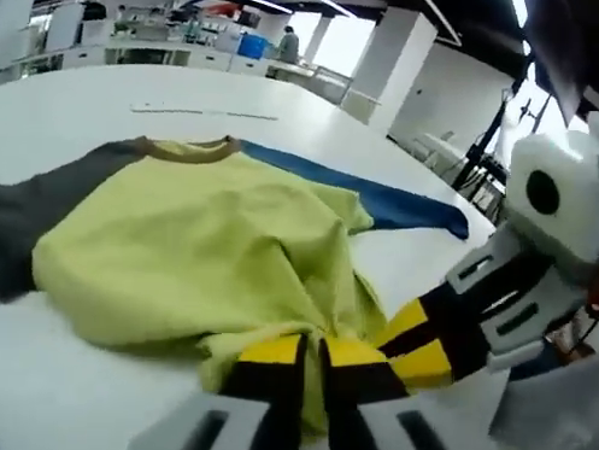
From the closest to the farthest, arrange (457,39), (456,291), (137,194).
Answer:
(456,291) < (137,194) < (457,39)

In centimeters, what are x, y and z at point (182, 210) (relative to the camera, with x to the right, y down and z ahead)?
(-8.3, -1.1, 16.6)

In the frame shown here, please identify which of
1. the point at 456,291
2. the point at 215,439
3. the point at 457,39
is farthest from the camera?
the point at 457,39

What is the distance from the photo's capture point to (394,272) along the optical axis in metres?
0.231

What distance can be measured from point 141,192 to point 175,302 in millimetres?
121

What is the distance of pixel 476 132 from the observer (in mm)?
3540

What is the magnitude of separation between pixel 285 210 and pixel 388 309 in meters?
0.113

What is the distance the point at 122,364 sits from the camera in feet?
0.300

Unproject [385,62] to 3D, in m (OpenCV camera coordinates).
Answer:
(1.402, -2.749, 3.469)

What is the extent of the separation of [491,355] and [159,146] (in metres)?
0.335

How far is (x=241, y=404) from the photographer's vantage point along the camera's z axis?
61 mm

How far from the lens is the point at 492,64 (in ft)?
9.623

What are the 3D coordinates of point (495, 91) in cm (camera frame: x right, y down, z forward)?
(348.5, -245.1, 306.6)

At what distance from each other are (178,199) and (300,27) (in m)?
7.259

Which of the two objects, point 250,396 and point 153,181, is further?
point 153,181

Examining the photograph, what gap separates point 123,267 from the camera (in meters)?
0.125

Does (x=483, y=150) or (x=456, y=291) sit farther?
(x=483, y=150)

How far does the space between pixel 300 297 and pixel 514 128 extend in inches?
34.98

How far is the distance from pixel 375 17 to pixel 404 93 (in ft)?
6.494

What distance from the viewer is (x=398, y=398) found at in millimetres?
60

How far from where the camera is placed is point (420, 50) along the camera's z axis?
3.290 metres

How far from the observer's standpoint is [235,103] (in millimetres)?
503

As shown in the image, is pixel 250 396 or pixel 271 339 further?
pixel 271 339
